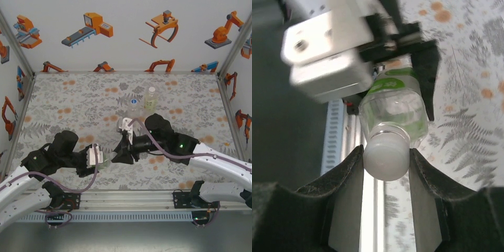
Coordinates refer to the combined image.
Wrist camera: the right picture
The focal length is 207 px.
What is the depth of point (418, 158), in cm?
11.7
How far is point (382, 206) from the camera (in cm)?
37.4
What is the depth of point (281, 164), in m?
0.450
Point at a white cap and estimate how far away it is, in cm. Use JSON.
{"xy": [385, 155], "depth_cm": 13.5}
